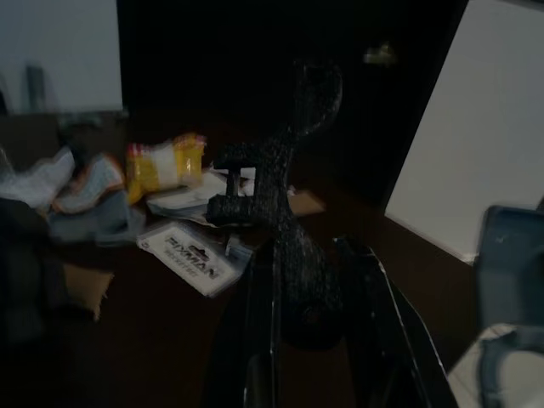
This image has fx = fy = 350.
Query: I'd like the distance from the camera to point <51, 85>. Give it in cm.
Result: That's 77.8 cm.
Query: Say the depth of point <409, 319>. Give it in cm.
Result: It's 7.6 cm away.
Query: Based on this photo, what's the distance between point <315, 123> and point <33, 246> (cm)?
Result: Close to 22.1 cm.
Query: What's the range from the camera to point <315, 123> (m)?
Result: Looks like 0.126 m.
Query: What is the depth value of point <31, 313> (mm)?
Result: Its depth is about 231 mm.
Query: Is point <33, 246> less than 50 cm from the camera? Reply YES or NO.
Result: YES
